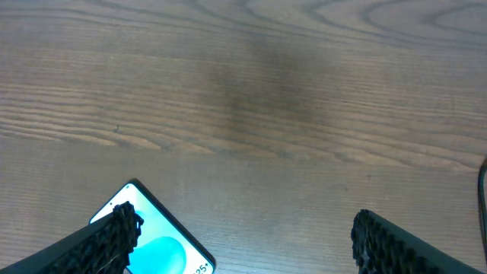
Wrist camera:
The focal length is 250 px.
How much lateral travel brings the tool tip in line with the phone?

I'd say 3.6 inches to the left.

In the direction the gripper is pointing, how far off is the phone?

Approximately 5.3 inches.

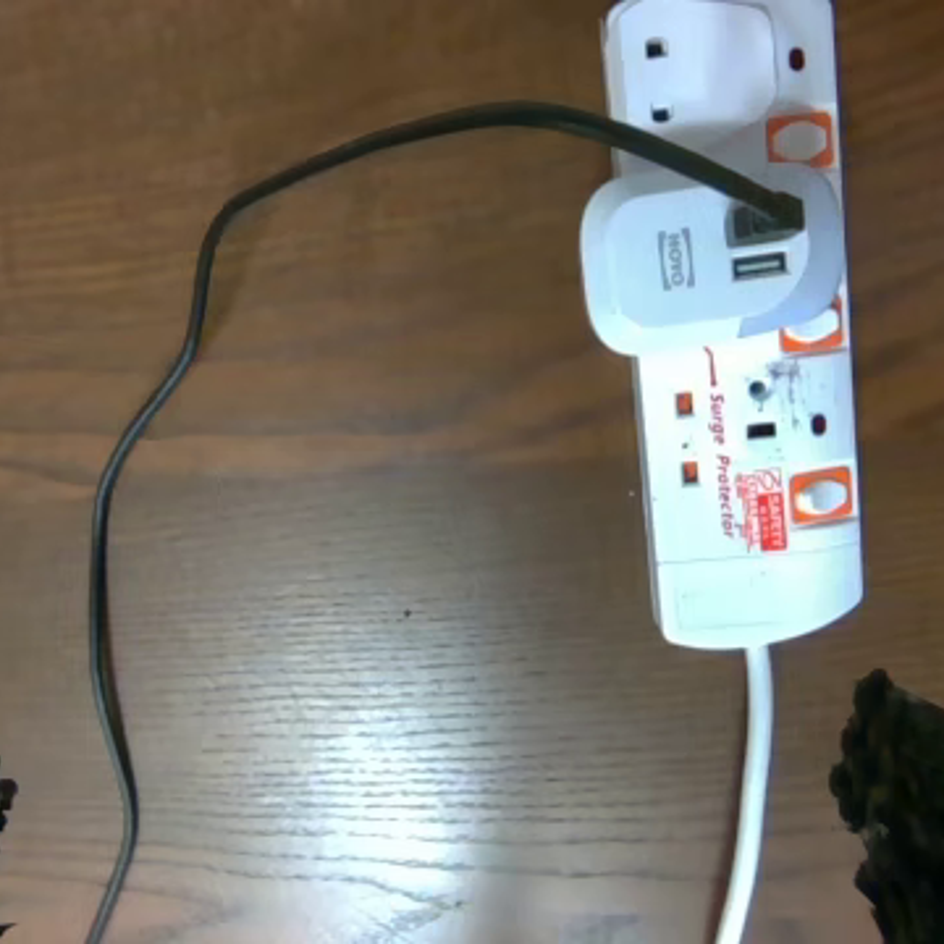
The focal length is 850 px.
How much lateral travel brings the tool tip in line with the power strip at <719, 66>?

I'd say 3.8 inches to the right.

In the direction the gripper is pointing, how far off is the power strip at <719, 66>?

Approximately 7.9 inches.

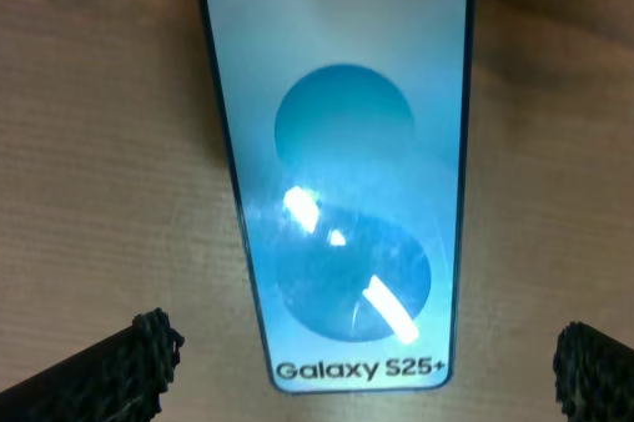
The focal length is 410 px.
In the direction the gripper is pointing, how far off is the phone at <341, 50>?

Approximately 2.1 inches.

